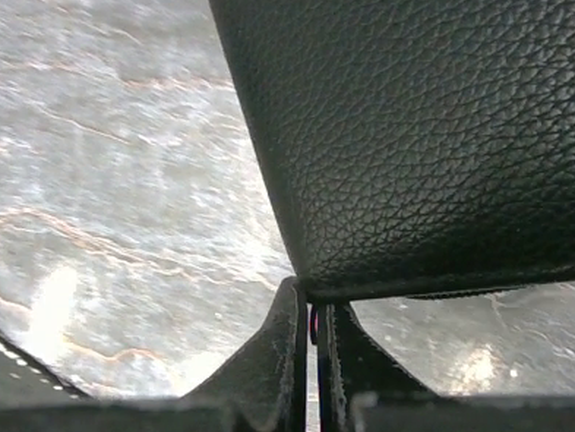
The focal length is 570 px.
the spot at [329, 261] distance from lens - 13 centimetres
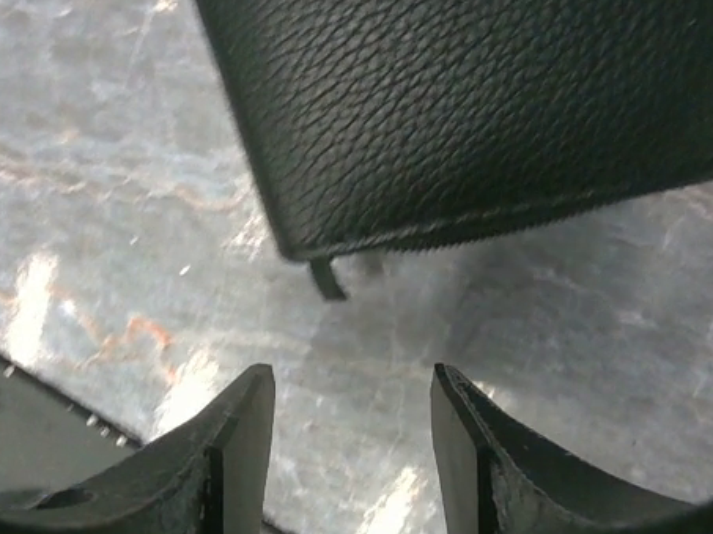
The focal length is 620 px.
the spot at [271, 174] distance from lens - 13 centimetres
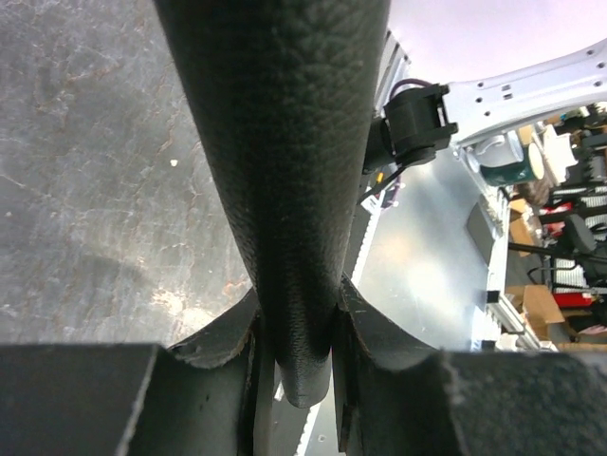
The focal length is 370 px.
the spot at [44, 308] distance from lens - 27 centimetres
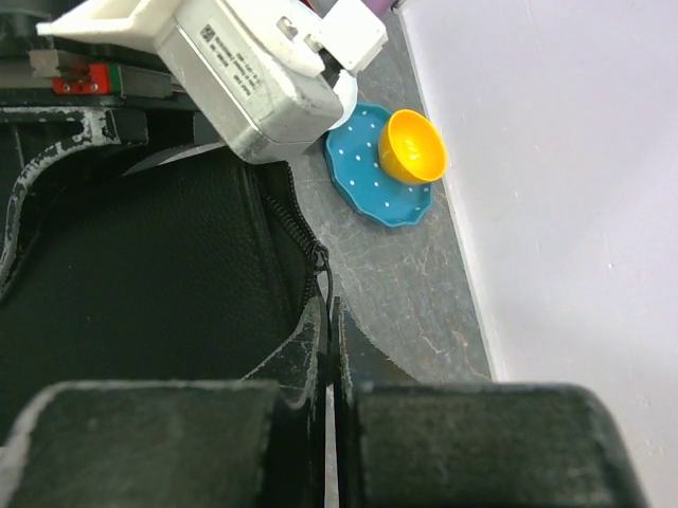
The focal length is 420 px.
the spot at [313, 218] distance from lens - 53 centimetres
